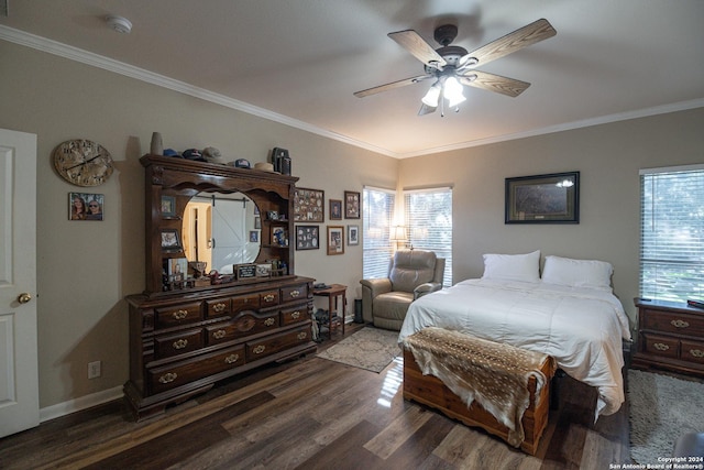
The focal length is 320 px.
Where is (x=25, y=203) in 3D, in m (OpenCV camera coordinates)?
(-2.25, -0.22, 2.19)

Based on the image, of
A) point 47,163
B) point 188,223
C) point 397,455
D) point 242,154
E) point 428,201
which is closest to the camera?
point 397,455

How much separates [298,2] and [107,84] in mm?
1826

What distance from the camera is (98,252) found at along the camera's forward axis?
257cm

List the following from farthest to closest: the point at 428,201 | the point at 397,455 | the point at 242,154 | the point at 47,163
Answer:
1. the point at 428,201
2. the point at 242,154
3. the point at 47,163
4. the point at 397,455

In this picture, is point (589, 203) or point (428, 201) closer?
point (589, 203)

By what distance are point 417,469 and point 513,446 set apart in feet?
2.21

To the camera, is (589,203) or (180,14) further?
(589,203)

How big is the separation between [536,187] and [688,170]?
56.2 inches

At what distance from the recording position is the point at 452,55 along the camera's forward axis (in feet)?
6.89

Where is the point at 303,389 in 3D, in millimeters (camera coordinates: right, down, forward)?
(-436, 1372, 2826)

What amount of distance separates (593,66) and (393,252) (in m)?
3.79

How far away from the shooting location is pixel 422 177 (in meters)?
5.45

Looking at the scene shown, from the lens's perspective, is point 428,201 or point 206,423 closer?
point 206,423

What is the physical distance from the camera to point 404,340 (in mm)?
2662

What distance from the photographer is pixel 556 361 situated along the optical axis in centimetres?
226

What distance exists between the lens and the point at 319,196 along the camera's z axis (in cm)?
434

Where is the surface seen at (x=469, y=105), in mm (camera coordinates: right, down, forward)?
(1259, -1395, 3410)

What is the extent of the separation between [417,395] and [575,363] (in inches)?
45.4

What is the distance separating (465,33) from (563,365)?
7.92 ft

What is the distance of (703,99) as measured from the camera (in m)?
3.26

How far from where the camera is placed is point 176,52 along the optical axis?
2439mm

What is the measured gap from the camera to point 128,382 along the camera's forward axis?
8.73ft
